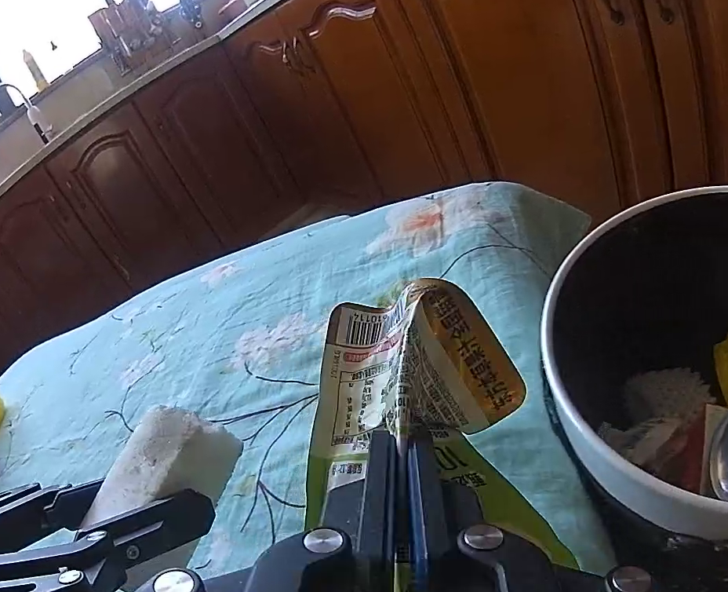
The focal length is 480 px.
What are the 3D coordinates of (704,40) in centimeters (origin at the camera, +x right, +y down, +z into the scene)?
(41.2, -32.5, 42.4)

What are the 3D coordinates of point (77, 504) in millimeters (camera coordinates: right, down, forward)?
(-127, 88, 169)

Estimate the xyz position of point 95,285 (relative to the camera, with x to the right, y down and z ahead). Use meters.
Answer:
(-0.900, -0.044, 1.439)

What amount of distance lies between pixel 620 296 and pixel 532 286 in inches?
2.13

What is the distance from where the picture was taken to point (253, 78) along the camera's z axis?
1441 millimetres

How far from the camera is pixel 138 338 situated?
0.469 m

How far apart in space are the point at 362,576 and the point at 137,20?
207.4cm

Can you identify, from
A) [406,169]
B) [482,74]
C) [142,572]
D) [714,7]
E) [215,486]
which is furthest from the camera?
[406,169]

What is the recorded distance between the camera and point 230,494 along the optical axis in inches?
9.77

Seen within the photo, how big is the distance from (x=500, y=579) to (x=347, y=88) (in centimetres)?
117.7

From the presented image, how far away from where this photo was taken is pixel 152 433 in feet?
0.600

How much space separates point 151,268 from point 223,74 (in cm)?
70.4

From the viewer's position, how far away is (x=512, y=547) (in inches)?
2.85

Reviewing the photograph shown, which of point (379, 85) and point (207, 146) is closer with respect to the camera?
point (379, 85)

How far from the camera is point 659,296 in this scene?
0.256 metres

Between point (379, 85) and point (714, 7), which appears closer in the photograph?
point (714, 7)

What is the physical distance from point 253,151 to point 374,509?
167.1 centimetres

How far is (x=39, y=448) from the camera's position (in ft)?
1.295

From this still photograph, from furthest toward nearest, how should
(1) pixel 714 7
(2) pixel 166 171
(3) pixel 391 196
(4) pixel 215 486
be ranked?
(2) pixel 166 171 > (3) pixel 391 196 > (1) pixel 714 7 > (4) pixel 215 486

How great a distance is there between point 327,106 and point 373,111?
19.4 centimetres

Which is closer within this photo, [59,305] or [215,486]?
[215,486]

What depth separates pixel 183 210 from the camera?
1.548 meters

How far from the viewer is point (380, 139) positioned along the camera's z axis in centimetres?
115.3
